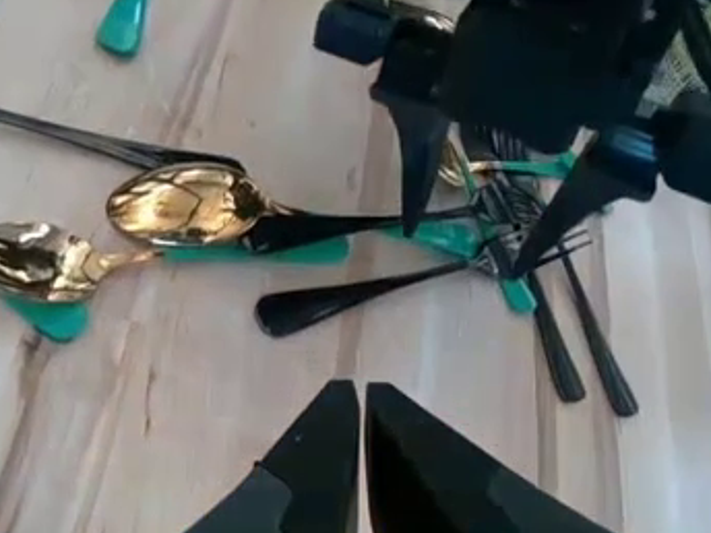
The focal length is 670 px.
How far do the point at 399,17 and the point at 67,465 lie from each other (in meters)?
0.216

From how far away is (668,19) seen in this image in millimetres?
235

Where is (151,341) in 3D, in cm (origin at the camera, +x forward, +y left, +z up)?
(26.8, 8.4, -3.1)

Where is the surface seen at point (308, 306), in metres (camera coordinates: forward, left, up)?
(0.311, 0.022, -0.019)

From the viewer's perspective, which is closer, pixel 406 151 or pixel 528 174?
pixel 406 151

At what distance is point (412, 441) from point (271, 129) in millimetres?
284

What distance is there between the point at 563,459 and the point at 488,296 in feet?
0.307

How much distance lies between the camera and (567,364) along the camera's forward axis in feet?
1.241

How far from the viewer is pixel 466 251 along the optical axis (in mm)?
374

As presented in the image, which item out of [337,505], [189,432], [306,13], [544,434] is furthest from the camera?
[306,13]

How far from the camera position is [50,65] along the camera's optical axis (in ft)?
0.974

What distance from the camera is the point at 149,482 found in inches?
9.65

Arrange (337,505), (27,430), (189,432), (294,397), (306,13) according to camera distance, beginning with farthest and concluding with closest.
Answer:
(306,13) > (294,397) > (189,432) > (27,430) > (337,505)

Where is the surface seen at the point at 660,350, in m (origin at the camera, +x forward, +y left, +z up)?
(0.433, -0.189, -0.053)

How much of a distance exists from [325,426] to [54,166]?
238 mm

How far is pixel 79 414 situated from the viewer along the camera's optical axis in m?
0.243

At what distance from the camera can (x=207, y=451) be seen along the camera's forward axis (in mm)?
262

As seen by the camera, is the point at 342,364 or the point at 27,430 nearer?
the point at 27,430

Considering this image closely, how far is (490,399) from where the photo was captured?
0.347 meters

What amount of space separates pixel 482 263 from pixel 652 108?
0.128 meters

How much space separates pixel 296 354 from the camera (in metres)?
0.300

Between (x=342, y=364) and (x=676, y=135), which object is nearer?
(x=676, y=135)

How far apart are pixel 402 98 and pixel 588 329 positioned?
7.75 inches
